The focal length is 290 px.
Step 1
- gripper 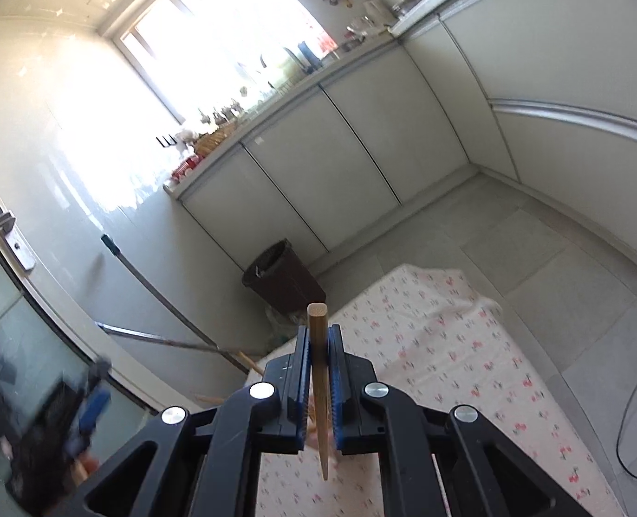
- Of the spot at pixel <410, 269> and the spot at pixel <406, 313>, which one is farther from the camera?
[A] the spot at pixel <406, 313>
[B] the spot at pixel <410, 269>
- B
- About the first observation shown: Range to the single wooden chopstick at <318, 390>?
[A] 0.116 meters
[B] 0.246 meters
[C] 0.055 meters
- A
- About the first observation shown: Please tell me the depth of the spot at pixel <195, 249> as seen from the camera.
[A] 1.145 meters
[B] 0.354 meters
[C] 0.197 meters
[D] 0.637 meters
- A
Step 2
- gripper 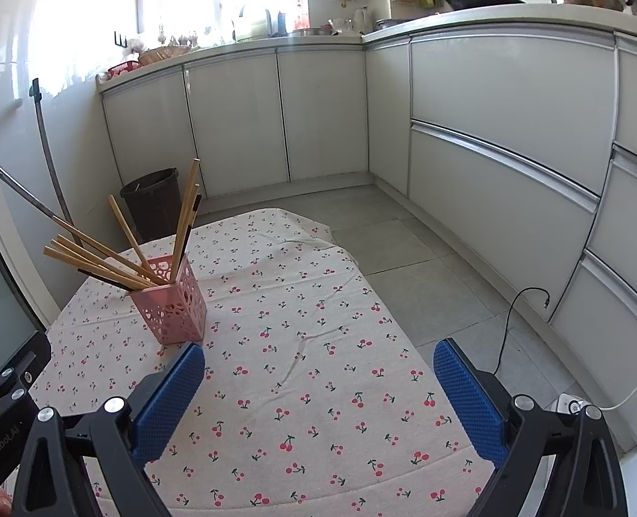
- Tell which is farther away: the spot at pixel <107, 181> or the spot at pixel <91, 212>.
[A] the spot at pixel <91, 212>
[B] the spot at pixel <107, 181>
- B
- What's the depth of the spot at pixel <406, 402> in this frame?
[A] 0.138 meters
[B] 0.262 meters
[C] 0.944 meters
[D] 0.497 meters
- B
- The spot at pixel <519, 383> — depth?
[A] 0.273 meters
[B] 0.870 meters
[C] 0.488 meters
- C
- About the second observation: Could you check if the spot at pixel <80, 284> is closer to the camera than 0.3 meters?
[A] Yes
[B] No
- B
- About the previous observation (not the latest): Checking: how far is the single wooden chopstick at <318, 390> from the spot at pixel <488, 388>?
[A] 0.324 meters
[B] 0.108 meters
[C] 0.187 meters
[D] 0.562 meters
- A
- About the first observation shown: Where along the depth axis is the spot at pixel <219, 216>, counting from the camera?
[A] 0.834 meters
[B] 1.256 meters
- B
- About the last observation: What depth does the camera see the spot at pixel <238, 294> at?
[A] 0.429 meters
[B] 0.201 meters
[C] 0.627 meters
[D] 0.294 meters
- A
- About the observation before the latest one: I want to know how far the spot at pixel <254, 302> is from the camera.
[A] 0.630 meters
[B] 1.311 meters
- B
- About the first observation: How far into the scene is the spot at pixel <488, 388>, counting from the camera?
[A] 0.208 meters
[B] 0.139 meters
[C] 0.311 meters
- C
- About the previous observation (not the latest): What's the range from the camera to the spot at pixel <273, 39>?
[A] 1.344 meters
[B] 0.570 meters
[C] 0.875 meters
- A
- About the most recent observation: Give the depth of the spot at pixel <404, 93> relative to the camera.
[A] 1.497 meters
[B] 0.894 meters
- B
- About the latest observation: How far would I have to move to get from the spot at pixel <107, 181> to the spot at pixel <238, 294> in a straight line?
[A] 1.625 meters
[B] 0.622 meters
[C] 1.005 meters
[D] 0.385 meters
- C
